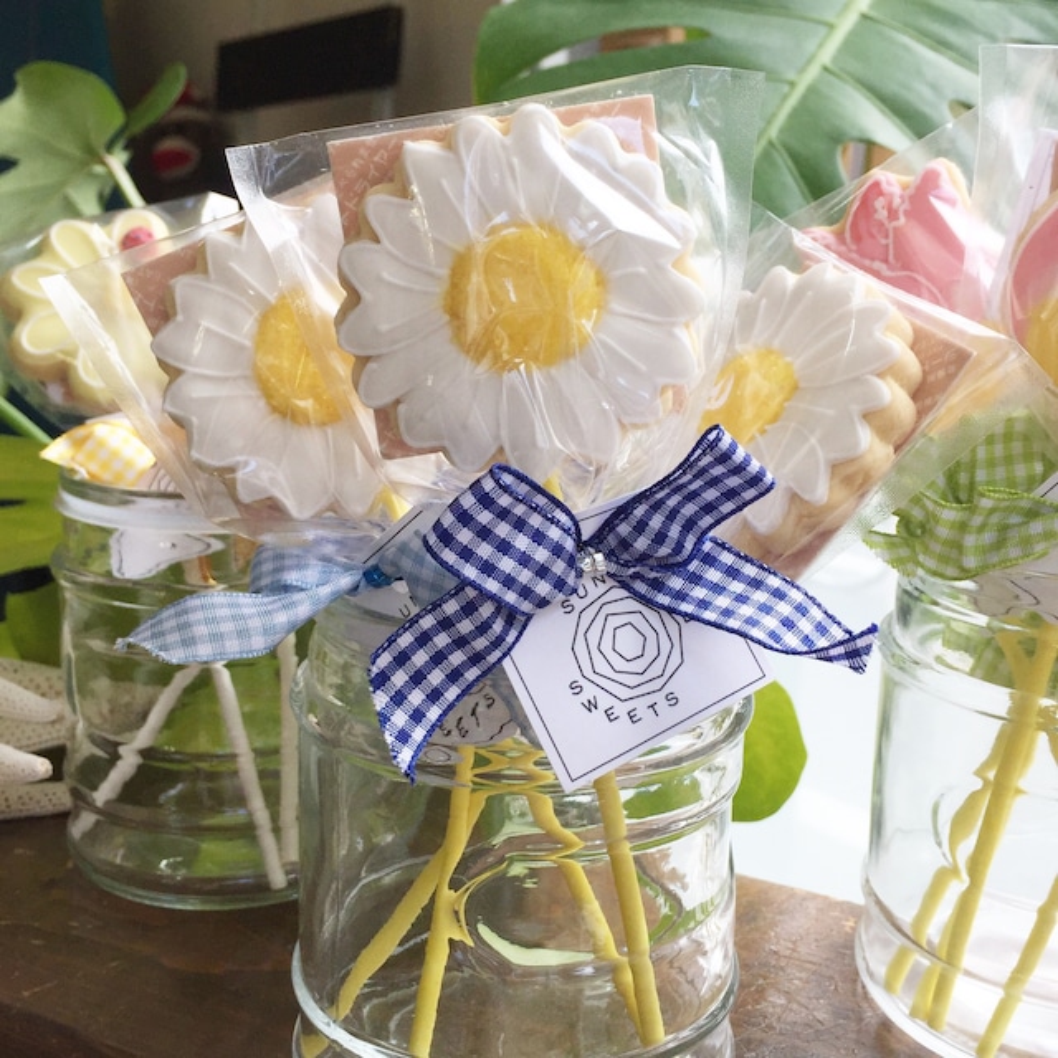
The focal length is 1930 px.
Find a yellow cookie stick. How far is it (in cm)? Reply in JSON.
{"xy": [630, 911], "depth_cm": 37.5}
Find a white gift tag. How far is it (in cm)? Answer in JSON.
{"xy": [620, 673], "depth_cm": 36.0}
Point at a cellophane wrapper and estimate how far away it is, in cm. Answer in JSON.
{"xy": [521, 276], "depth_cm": 35.2}
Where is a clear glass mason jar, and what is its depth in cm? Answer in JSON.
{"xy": [505, 883], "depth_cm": 40.6}
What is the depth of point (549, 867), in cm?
40.4
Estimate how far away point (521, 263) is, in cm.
35.3
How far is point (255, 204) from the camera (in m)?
0.384
